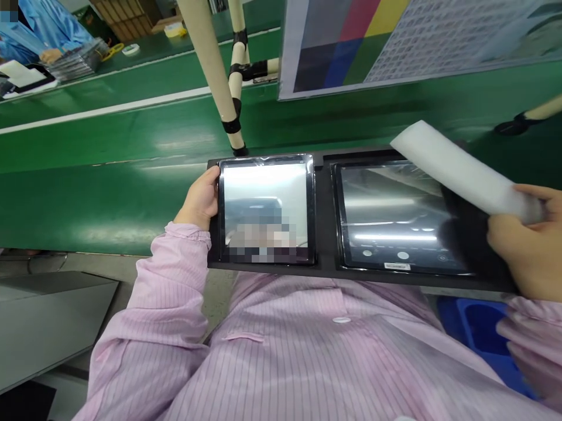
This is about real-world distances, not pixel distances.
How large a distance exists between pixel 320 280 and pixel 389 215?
18.7cm

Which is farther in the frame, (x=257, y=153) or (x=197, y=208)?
(x=257, y=153)

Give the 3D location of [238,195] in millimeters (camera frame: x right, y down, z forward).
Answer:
(-75, -36, 313)

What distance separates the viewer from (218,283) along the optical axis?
3.323ft

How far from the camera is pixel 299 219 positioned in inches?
12.75

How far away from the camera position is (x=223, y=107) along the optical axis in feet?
0.881

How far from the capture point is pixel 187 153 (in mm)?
430

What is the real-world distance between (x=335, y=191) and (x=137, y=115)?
0.652 meters

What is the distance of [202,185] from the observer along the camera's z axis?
284mm

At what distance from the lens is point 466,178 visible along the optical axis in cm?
32.8

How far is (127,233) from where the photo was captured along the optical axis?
13.95 inches

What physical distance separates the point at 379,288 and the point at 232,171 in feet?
1.291

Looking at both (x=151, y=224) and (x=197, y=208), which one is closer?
(x=197, y=208)

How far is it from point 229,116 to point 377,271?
1.322ft

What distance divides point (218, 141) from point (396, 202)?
0.421 meters

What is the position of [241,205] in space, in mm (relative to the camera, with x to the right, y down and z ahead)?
(-71, -13, 316)

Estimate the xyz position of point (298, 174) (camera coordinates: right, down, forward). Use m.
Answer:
(0.025, -0.080, 0.321)

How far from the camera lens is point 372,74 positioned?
258mm

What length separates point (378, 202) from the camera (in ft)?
1.211

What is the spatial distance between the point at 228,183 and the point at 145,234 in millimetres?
261
